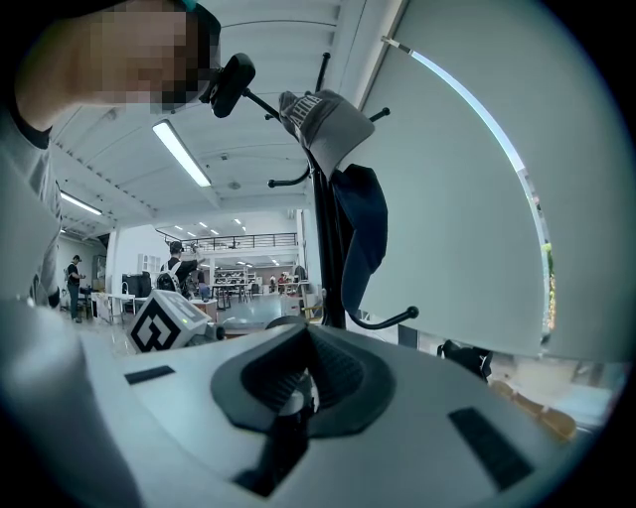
Query: Let me know the depth of the railed mezzanine located at column 238, row 238.
Result: about 3.37 m
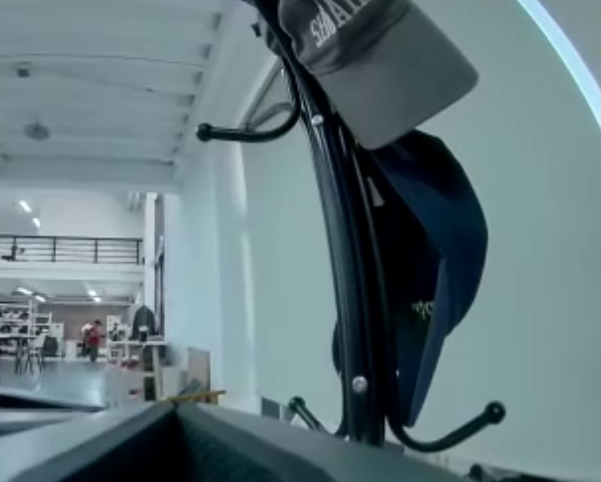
Query: Let me know the depth of the rack located at column 348, row 272.
Result: about 0.27 m
